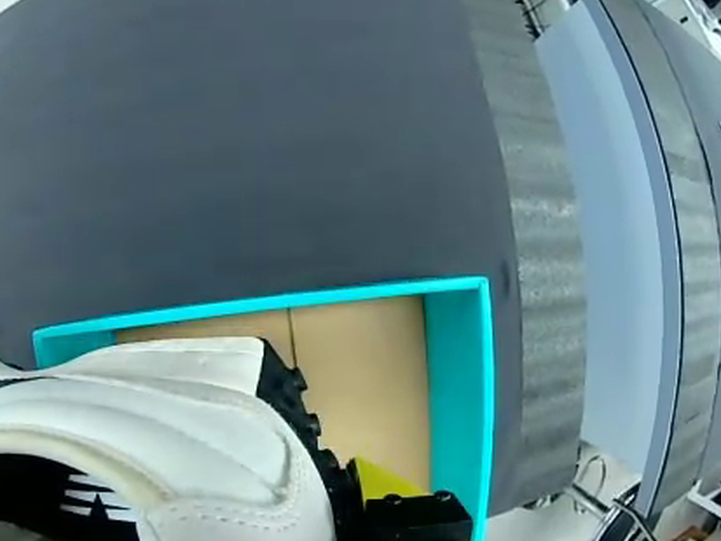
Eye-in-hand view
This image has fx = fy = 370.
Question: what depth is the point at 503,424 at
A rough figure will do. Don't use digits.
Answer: seventeen inches

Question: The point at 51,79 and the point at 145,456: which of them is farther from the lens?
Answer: the point at 51,79

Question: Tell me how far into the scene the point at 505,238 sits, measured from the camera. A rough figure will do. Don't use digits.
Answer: seventeen inches

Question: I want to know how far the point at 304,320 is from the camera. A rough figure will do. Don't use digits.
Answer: fifteen inches

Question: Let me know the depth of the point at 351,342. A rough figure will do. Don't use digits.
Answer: fifteen inches

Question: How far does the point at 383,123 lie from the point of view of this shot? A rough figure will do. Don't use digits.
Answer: sixteen inches

